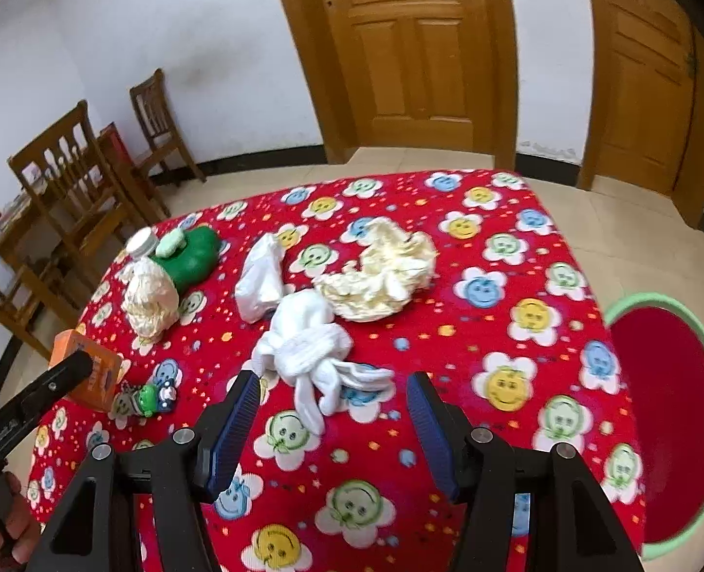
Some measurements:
Between pixel <115, 219> and pixel <495, 371>, the more distant from the lens is pixel <115, 219>.
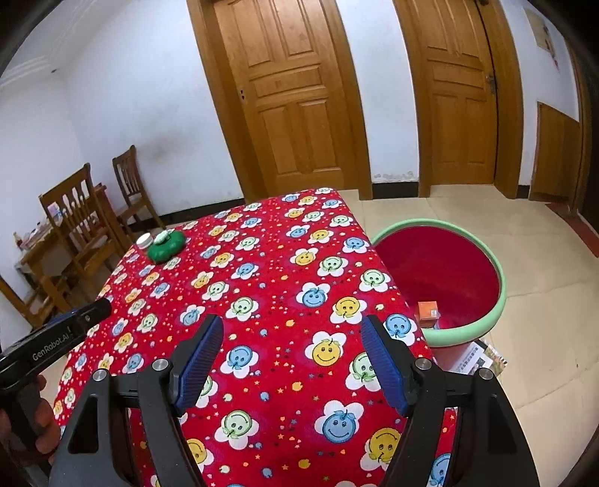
Between pixel <470, 242> and pixel <108, 183>, the more distant from the lens is pixel <108, 183>.
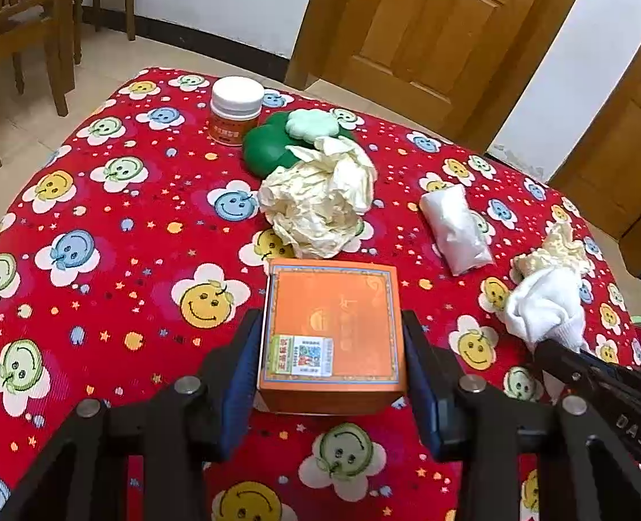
Between pixel <562, 226> and pixel <372, 391>, the more distant from the lens is pixel <562, 226>.
